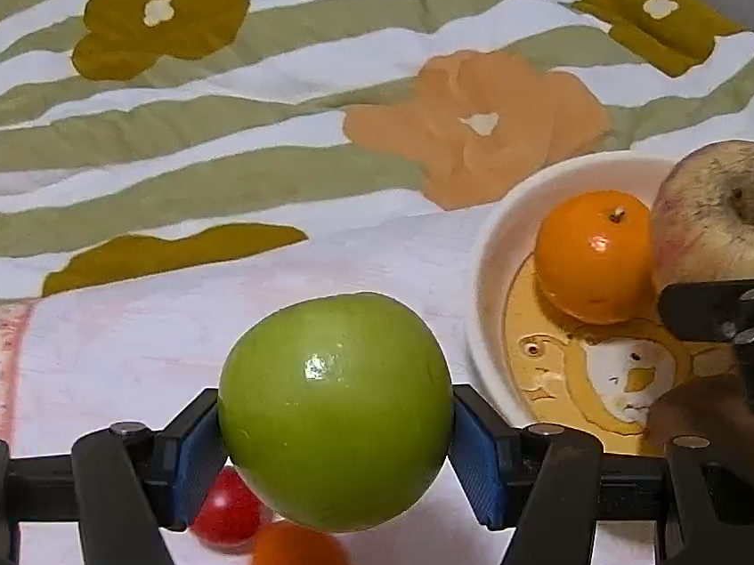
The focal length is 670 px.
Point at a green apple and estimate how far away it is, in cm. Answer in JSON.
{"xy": [333, 395], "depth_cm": 11.8}
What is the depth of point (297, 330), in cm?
12.6
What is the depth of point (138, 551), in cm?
7.0
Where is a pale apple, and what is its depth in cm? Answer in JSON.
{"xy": [739, 210], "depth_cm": 18.7}
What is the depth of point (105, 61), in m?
0.817
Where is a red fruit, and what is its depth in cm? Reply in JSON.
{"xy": [229, 520], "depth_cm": 22.4}
